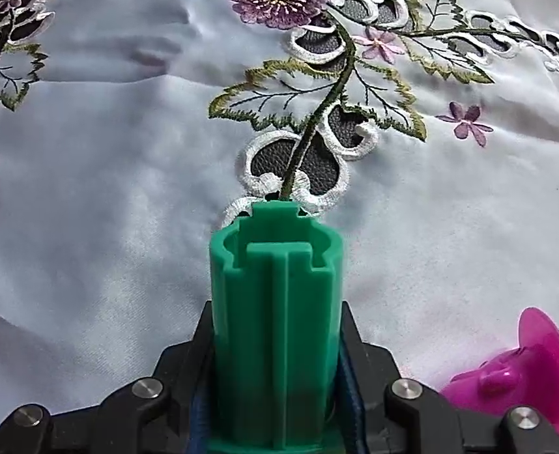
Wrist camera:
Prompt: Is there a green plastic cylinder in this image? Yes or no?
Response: Yes.

